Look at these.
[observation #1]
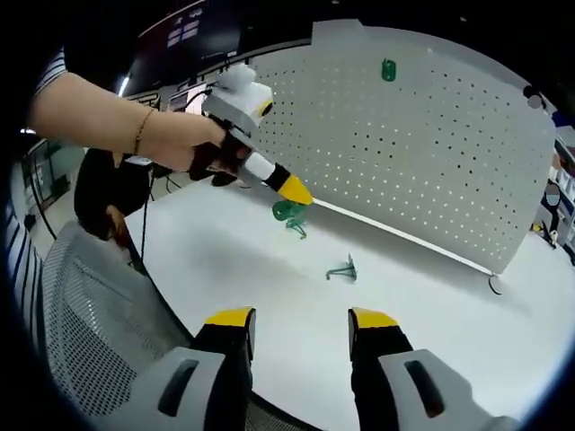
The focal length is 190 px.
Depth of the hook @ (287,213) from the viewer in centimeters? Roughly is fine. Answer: 24 cm.
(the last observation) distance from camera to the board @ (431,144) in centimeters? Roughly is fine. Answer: 25 cm.
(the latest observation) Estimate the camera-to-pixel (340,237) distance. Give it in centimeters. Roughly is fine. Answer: 35 cm.
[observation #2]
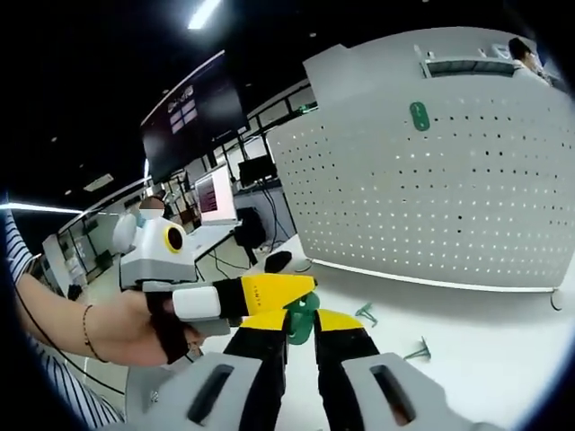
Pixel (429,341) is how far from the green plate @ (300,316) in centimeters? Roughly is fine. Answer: 25 cm.
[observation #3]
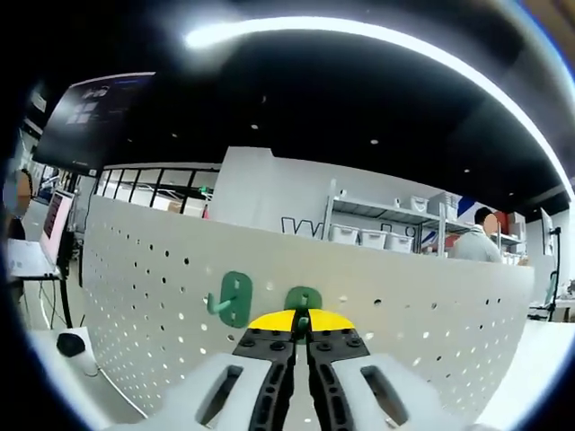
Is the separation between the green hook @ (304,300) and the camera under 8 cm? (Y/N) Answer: N.
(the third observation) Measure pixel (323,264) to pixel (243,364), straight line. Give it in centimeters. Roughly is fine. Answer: 9 cm.
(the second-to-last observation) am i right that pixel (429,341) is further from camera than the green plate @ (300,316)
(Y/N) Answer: Y.
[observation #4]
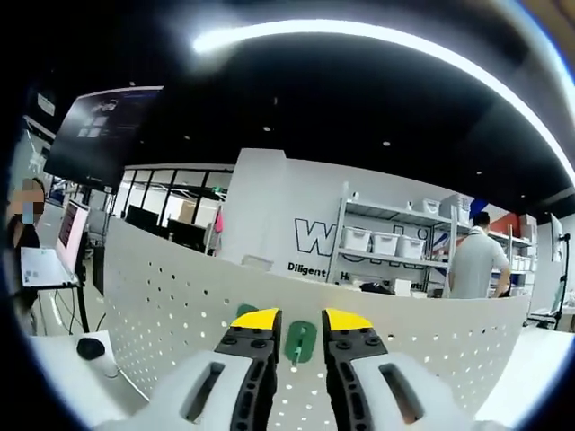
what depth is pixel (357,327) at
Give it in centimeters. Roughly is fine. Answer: 8 cm.
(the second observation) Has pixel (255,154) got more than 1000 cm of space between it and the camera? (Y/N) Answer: N.
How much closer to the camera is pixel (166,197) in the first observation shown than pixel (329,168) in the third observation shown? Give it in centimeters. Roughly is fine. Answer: 239 cm.
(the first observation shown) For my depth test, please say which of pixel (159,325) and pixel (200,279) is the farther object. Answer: Pixel (200,279).
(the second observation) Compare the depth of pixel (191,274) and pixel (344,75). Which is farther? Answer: Pixel (344,75).
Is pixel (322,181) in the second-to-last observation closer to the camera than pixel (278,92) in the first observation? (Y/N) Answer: N.
